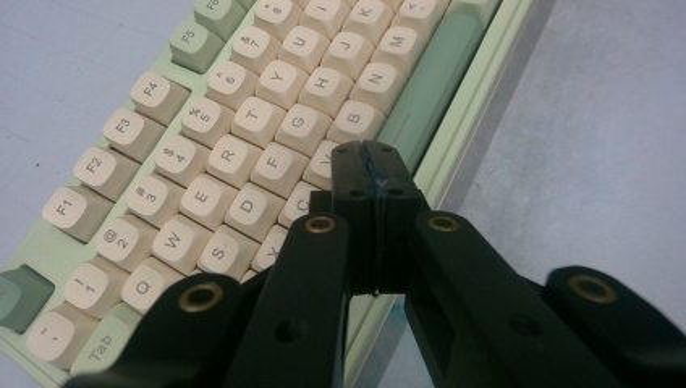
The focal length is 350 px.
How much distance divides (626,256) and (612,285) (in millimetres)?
83

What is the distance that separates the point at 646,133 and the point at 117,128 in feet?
0.694

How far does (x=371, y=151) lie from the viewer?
0.104 meters

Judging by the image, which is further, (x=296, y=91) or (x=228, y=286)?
(x=296, y=91)

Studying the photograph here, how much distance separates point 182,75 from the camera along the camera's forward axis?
0.157 metres

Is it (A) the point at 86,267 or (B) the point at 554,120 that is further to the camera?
(B) the point at 554,120

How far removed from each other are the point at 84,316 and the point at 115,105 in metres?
0.126

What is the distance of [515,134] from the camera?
0.485 ft

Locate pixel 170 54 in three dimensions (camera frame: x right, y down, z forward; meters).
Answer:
(-0.080, -0.065, 0.161)

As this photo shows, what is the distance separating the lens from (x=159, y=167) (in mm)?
136

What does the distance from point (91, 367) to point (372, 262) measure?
105 millimetres

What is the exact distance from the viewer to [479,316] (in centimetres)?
5.4

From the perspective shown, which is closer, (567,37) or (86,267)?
(86,267)

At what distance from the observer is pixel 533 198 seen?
13.8 cm

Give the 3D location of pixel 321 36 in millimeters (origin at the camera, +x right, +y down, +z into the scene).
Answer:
(-9, -67, 147)

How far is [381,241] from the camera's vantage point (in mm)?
86

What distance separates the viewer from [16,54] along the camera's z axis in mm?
233

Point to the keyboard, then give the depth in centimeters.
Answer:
(243, 152), 13.5 centimeters
